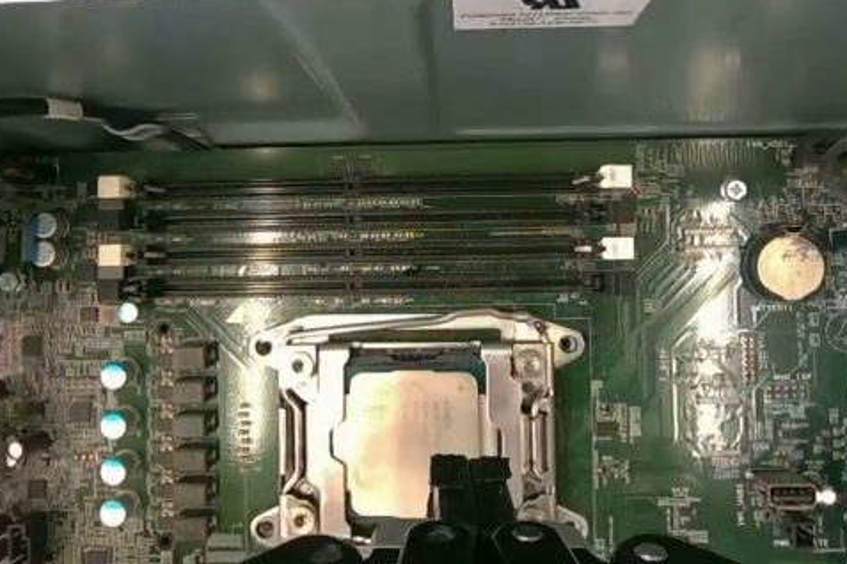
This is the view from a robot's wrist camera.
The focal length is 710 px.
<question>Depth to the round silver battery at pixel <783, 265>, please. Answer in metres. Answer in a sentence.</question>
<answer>Relative to the camera, the round silver battery at pixel <783, 265> sits at a depth of 0.209 m.</answer>
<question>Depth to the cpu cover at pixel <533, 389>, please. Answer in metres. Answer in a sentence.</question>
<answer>Relative to the camera, the cpu cover at pixel <533, 389> sits at a depth of 0.210 m.</answer>
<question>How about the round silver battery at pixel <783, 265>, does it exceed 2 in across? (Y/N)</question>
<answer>N.</answer>
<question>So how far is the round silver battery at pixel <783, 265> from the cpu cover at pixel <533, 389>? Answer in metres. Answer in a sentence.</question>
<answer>Between the round silver battery at pixel <783, 265> and the cpu cover at pixel <533, 389>, the distance is 0.083 m.</answer>
